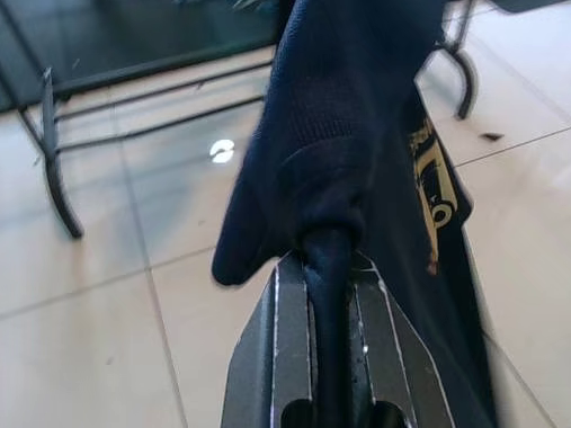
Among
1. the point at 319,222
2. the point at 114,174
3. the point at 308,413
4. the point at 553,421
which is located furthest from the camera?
the point at 114,174

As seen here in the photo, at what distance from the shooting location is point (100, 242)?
0.89 m

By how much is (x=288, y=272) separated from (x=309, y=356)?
0.72 inches

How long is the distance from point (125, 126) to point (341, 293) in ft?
3.59

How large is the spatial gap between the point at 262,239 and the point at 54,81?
1.23m

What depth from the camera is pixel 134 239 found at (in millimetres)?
890

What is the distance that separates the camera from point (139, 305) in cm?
81.3

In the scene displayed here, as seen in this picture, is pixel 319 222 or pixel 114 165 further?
pixel 114 165

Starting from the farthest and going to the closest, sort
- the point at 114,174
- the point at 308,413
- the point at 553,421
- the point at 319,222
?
the point at 114,174 → the point at 553,421 → the point at 319,222 → the point at 308,413

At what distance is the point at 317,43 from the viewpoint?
10.1 centimetres

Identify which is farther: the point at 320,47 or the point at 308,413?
the point at 320,47

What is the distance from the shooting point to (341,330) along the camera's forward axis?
0.08 metres

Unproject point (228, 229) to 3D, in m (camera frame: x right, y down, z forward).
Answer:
(-0.014, 0.004, 0.109)

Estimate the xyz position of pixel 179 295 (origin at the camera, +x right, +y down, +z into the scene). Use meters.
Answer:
(-0.192, 0.147, 0.824)

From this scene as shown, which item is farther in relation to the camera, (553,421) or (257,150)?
(553,421)

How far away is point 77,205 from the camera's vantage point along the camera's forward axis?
937mm

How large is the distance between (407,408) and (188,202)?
90.9 centimetres

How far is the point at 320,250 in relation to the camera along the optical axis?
0.278ft

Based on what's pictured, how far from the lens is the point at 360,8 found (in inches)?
4.21

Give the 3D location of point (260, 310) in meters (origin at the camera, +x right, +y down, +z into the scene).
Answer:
(-0.004, 0.017, 0.079)

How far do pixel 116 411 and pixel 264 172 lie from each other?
74.2 centimetres

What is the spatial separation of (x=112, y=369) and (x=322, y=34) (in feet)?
2.54

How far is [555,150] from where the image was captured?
3.433 feet
